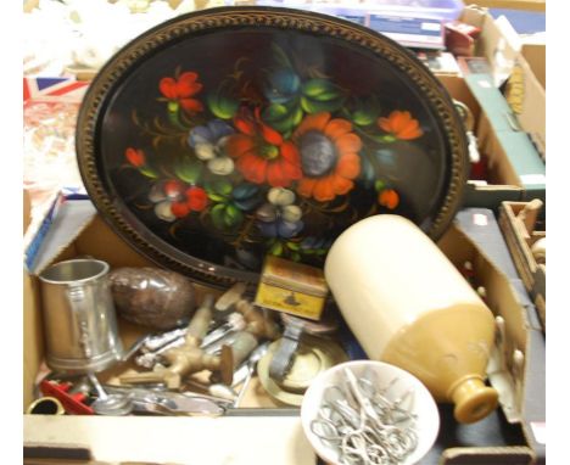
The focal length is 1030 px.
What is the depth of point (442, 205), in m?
1.23
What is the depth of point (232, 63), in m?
1.18
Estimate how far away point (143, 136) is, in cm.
123.0
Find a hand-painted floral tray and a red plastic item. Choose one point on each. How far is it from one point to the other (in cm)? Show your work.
Hand-painted floral tray: pixel (263, 139), depth ≈ 122.9 cm
Red plastic item: pixel (66, 397), depth ≈ 114.1 cm
Gap in the image plane ≈ 36.5 cm
Depth gap = 122.9 − 114.1 = 8.8 cm
Straight-line distance = √(gap in the image plane² + depth gap²) = √(36.5² + 8.8²) = 37.5 cm
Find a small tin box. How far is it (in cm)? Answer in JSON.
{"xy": [291, 287], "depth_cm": 125.8}
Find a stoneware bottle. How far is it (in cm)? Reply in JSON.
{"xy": [413, 309], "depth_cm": 106.5}
